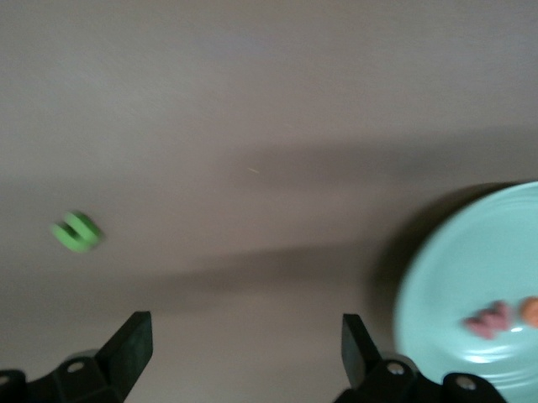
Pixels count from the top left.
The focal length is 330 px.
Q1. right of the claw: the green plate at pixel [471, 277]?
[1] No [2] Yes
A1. [2]

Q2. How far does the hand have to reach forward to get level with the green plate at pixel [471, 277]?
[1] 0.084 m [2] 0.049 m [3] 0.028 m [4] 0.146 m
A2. [1]

